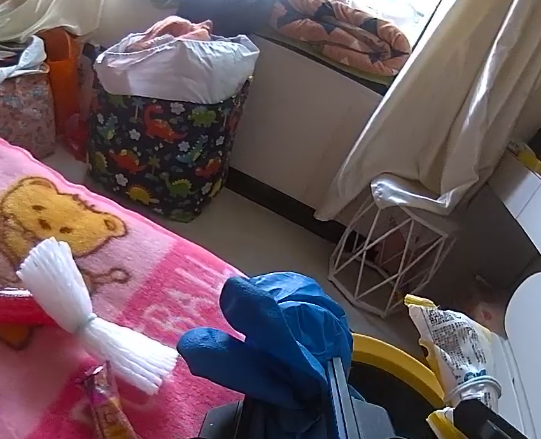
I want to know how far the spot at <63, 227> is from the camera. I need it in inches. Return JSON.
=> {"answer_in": 14.7}
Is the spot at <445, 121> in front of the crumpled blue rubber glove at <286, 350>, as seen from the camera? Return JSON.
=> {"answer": false}
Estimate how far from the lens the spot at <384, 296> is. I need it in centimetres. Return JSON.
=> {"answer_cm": 141.6}
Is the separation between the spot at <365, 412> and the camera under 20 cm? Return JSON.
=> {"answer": true}
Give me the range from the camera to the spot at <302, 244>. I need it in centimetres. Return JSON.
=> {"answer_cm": 155.6}
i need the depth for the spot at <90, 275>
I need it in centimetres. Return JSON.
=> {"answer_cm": 34.2}
